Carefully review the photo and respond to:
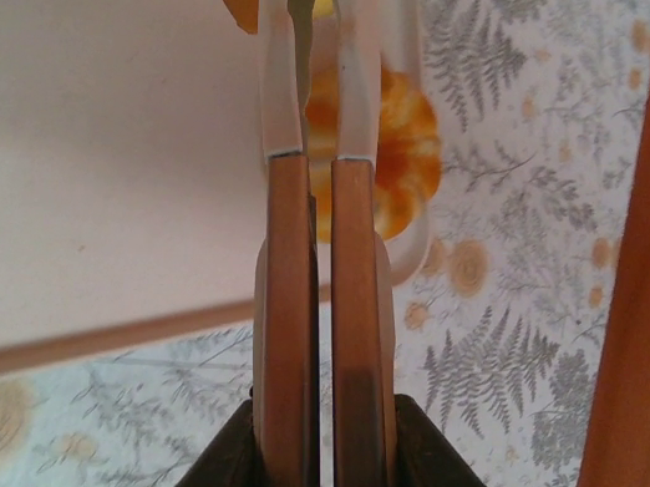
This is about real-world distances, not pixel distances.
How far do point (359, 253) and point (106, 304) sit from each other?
0.161 m

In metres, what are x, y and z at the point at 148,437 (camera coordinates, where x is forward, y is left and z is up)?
(0.219, 0.082, -0.090)

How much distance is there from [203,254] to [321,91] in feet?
0.306

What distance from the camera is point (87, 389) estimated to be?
20.4 cm

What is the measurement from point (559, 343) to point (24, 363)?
15.16 inches

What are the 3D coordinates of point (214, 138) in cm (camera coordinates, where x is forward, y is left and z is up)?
(22.8, 5.2, 4.9)

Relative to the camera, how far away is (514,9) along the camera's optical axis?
351mm

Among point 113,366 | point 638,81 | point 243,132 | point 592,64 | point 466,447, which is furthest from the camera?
point 638,81

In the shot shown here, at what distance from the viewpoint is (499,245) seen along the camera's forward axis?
0.354 m

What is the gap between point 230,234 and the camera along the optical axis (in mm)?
235

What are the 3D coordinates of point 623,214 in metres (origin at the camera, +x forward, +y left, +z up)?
(0.452, -0.276, 0.026)

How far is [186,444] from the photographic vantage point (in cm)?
22.9

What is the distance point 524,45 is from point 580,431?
1.092 feet

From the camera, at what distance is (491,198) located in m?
0.346

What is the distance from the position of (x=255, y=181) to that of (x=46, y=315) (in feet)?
0.362

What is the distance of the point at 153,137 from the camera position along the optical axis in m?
0.213

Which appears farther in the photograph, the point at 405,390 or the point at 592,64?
the point at 592,64

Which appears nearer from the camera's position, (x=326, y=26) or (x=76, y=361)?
(x=76, y=361)

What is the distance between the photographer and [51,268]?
0.629ft

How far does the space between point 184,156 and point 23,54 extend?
0.235ft

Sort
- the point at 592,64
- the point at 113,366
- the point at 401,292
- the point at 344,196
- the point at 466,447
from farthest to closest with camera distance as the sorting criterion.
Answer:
the point at 592,64 > the point at 466,447 > the point at 401,292 > the point at 113,366 > the point at 344,196

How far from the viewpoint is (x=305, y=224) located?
82 mm

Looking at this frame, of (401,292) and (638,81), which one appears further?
(638,81)
